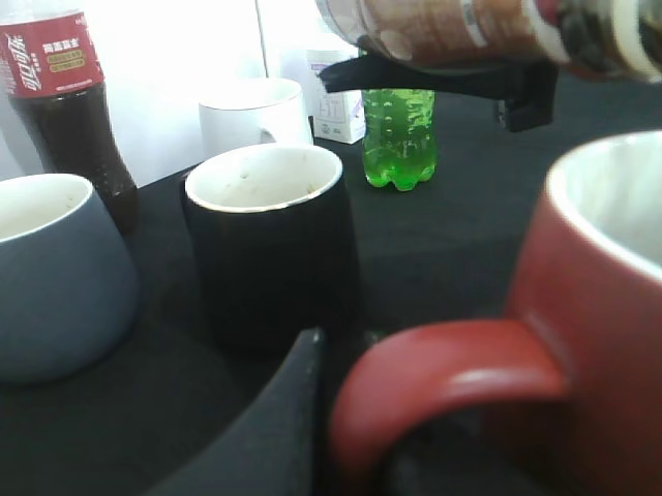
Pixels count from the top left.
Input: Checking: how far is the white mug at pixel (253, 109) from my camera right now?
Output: 36 cm
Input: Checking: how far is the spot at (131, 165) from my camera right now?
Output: 45 cm
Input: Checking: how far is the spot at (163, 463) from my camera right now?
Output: 21 cm
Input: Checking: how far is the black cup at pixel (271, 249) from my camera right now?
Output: 23 cm
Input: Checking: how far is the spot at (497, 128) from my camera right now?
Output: 50 cm
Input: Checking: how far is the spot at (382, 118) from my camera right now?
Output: 39 cm
